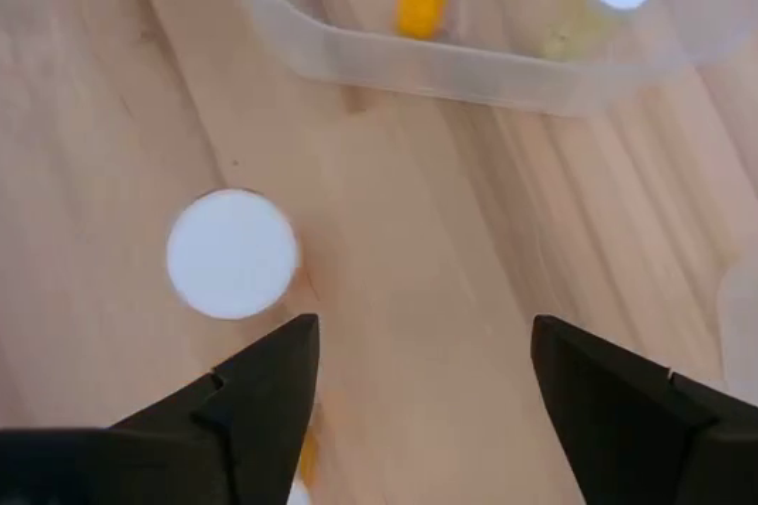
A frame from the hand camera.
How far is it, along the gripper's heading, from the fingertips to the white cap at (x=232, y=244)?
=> Approx. 5.2cm.
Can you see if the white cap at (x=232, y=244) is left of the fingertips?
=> Yes.
